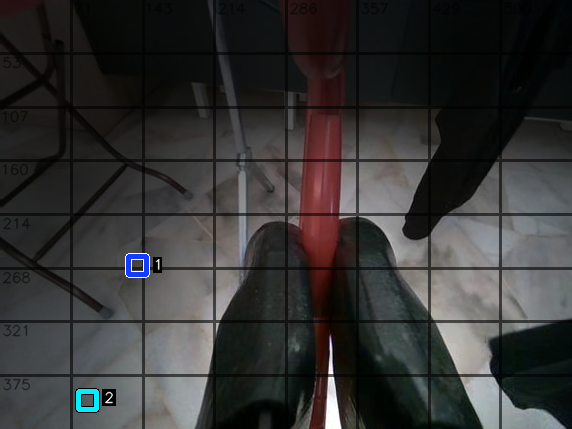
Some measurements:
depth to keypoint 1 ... 1048 mm
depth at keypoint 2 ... 806 mm
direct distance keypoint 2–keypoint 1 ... 359 mm
